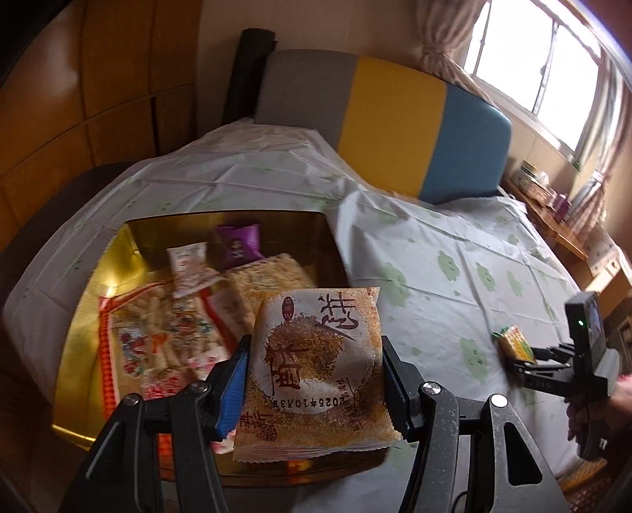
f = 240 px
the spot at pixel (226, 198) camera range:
0.384 m
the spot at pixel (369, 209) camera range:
0.408 m
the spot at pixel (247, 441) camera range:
0.080 m
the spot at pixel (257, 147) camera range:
0.583 m
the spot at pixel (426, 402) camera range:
0.067 m
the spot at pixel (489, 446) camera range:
0.046 m
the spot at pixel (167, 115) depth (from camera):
0.846 m
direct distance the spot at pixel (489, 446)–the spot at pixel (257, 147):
0.702 m
